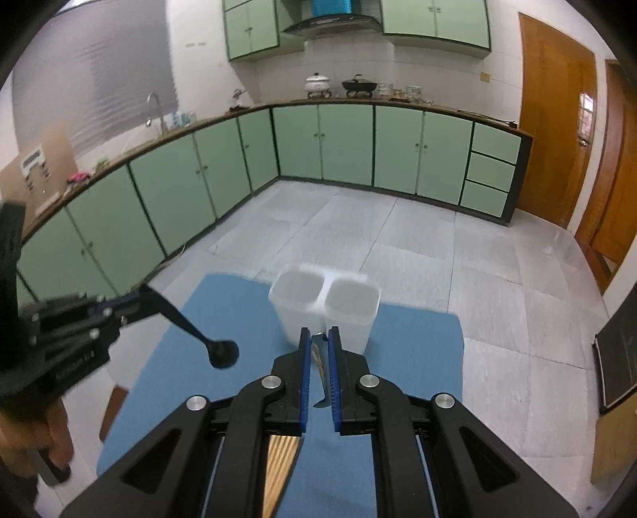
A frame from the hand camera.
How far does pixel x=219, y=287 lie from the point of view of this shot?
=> The z-distance from the camera to pixel x=219, y=287 is 0.53 m.
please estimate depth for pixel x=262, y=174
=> The depth of pixel x=262, y=174 is 2.07 m.
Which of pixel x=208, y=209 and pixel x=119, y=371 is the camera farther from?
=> In terms of distance to the camera, between pixel x=208, y=209 and pixel x=119, y=371 the larger belongs to pixel x=208, y=209.
